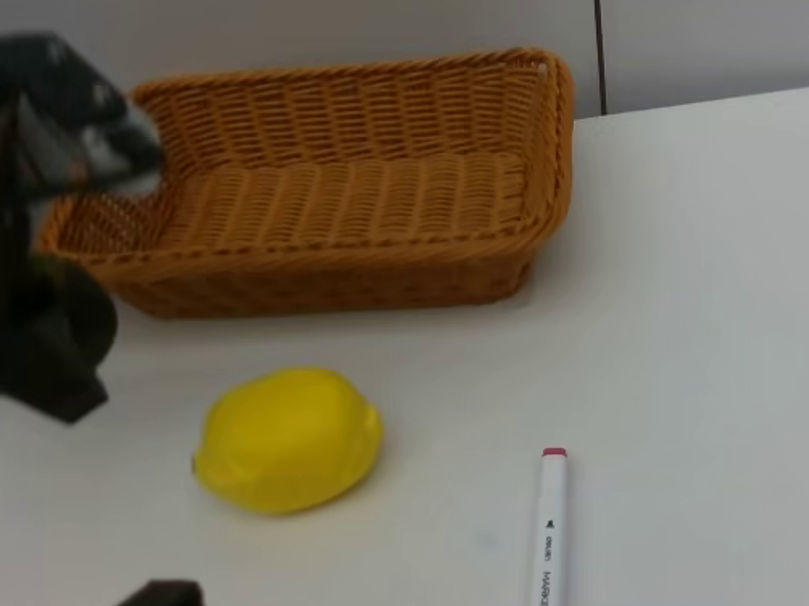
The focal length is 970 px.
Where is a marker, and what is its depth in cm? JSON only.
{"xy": [547, 587], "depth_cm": 41.5}
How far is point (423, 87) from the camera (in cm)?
63.7
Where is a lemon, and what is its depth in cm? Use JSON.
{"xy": [292, 439], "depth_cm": 43.5}
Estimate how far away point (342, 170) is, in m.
0.671
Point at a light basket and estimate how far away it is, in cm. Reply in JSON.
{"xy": [324, 265], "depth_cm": 50.5}
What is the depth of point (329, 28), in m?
0.664
